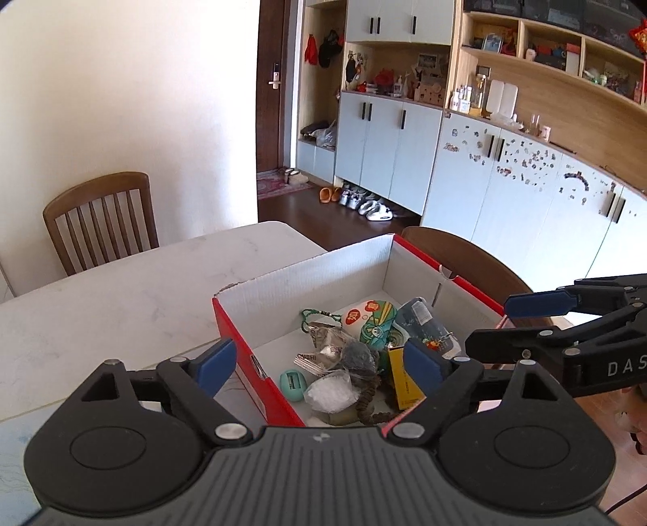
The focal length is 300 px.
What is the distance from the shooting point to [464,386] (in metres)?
0.078

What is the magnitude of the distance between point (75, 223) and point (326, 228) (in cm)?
171.6

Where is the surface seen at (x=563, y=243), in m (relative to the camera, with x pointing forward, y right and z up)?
(1.324, 1.392, 0.152)

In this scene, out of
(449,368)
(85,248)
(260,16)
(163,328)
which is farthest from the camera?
(260,16)

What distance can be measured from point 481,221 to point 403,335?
1.694 metres

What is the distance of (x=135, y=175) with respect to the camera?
91.8 cm

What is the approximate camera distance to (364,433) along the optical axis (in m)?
0.060

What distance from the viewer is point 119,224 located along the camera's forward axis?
99.0 cm

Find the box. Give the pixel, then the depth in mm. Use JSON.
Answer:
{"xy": [307, 279], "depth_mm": 386}

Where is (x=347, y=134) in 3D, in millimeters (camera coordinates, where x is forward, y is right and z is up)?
(2364, 221, 1140)

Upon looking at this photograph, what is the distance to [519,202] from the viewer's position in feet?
4.823

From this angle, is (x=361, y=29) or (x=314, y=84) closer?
(x=361, y=29)

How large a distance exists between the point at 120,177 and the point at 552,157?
80.07 inches

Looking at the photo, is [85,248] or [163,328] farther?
[85,248]

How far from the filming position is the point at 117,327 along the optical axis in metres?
0.386

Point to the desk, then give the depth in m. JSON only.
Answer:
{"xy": [121, 300], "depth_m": 0.433}

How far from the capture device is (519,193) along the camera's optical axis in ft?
4.761

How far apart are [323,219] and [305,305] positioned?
6.631 feet

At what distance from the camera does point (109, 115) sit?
0.804 metres
